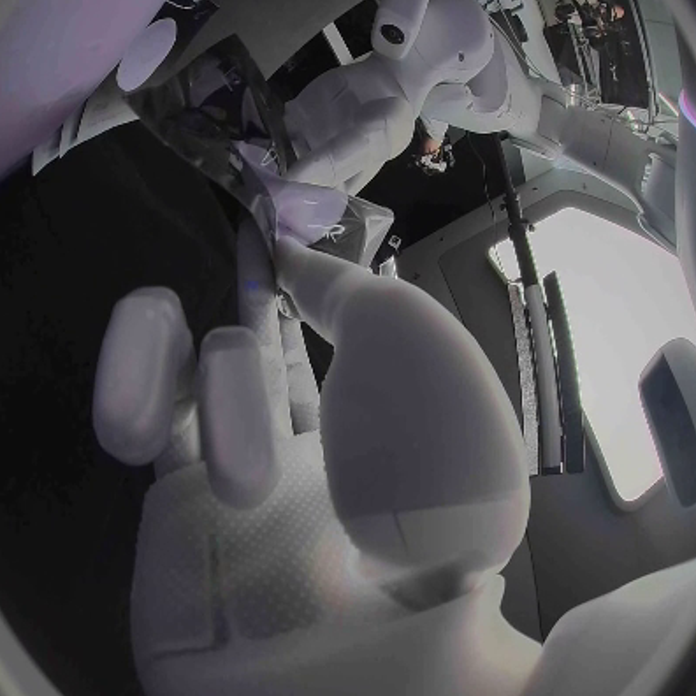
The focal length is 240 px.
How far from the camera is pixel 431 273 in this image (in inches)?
92.20

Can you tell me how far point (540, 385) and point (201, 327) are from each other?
85.4 centimetres

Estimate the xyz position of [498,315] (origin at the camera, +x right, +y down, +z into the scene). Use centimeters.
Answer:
(114.5, -17.8, 158.9)

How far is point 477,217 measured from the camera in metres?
2.358

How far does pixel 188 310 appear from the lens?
0.555 metres

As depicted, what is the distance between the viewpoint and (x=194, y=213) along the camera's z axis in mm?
618

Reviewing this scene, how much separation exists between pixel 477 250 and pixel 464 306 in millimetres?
641

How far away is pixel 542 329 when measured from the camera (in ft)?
1.453

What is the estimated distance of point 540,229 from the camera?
168.7 cm

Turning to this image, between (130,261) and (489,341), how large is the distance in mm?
1916

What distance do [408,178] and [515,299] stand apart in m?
2.395

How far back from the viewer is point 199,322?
583 mm

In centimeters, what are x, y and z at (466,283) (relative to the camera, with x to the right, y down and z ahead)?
(107.6, -44.6, 195.1)

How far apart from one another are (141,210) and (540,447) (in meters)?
1.069

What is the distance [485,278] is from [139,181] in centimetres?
229.8

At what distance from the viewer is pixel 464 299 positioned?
1872 millimetres

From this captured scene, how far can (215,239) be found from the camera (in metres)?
0.689

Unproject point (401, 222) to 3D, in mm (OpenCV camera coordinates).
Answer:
(681, -1243, 2727)
